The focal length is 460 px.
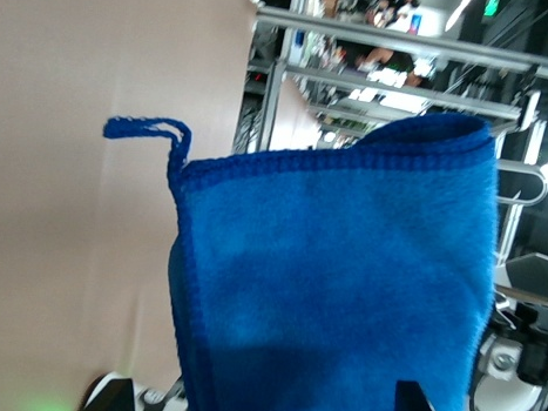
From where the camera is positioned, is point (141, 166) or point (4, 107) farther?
point (141, 166)

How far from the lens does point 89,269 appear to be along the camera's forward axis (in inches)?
30.67

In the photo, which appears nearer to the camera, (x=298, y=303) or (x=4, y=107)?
(x=298, y=303)

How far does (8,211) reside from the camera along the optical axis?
0.565 metres

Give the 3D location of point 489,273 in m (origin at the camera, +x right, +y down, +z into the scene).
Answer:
(0.080, 0.025, 0.164)

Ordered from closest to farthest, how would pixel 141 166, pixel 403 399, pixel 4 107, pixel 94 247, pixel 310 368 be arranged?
pixel 403 399 < pixel 310 368 < pixel 4 107 < pixel 94 247 < pixel 141 166

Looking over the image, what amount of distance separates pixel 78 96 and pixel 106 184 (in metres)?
0.170

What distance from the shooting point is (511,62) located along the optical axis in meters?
1.271

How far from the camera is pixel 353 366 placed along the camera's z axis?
0.160 m

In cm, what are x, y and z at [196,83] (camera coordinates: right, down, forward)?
(-18.1, -28.5, 110.1)

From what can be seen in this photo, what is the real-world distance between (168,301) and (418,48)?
98.8 centimetres

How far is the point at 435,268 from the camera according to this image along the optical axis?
0.535 feet

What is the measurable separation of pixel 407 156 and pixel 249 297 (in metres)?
0.076

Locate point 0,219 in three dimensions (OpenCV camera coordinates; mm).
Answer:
(-326, 17, 554)

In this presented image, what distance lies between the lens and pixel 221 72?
1.260 metres

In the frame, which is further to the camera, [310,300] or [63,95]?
[63,95]

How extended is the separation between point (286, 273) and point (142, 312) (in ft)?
3.150

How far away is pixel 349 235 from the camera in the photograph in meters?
0.164

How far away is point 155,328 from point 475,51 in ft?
3.769

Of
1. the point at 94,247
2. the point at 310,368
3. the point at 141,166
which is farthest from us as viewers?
the point at 141,166

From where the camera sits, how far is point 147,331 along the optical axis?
1.092m

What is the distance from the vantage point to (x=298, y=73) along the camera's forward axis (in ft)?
6.317

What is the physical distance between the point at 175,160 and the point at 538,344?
350 millimetres
